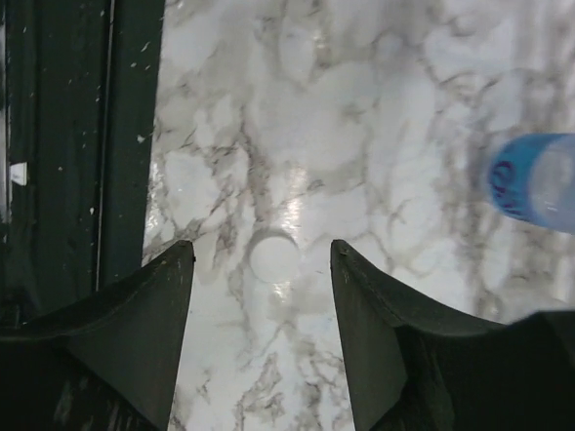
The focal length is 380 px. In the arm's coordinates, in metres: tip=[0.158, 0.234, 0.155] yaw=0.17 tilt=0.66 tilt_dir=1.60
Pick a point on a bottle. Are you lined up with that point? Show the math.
Bottle: at (535, 176)
Going straight down, the gripper lands at: (248, 183)
Error right in the image ≈ 0.176 m
Error up in the image ≈ 0.011 m
Image right, in the arm's axes = (cos(yaw), sin(yaw)) = (cos(0.17), sin(0.17)) = (0.986, 0.169)
Image up, in the arm's axes = (-sin(yaw), cos(yaw)) = (-0.169, 0.986)
Move = error right × image right + error up × image up = 0.176 × (0.986, 0.169) + 0.011 × (-0.169, 0.986) = (0.172, 0.041) m
Target = tip + move = (0.158, 0.234) + (0.172, 0.041) = (0.330, 0.275) m
Distance to move = √(0.172² + 0.041²) = 0.177 m
Lined up (within 0.02 m)? 0.177 ≥ 0.02, so no
